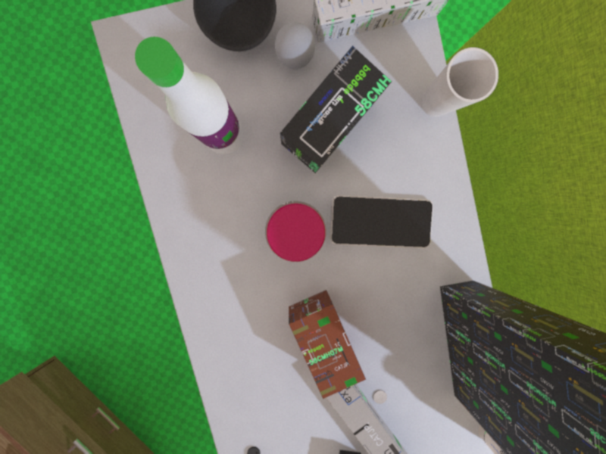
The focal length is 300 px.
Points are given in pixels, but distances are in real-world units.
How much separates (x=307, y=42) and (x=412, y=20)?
0.180 meters

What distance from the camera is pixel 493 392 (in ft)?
1.254

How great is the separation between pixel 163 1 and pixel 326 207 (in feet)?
3.541

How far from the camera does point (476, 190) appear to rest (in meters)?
0.997

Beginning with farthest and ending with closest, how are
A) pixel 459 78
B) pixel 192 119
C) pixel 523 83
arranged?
1. pixel 523 83
2. pixel 459 78
3. pixel 192 119

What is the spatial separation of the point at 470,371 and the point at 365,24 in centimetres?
52.7

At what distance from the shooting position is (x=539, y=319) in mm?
326

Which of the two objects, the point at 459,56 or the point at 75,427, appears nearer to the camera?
the point at 459,56

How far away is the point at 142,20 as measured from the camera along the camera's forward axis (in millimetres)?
434

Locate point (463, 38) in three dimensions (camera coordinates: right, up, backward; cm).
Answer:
(59.2, 69.2, -109.1)

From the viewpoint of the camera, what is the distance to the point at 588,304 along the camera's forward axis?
69.7 cm

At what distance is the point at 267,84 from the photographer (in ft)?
1.470

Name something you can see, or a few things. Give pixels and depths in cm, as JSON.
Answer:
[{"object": "bottle", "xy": [190, 96], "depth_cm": 26.6}, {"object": "ball", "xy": [295, 45], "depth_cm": 39.4}, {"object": "jar", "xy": [295, 231], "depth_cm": 37.0}, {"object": "bowl", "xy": [235, 22], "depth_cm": 43.6}]

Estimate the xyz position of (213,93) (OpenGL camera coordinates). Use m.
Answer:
(-0.089, 0.133, -0.296)

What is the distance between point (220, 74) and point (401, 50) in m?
0.279

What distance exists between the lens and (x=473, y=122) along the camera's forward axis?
0.929m

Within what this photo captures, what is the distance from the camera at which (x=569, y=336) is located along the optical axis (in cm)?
28.6

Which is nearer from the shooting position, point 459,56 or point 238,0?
point 459,56
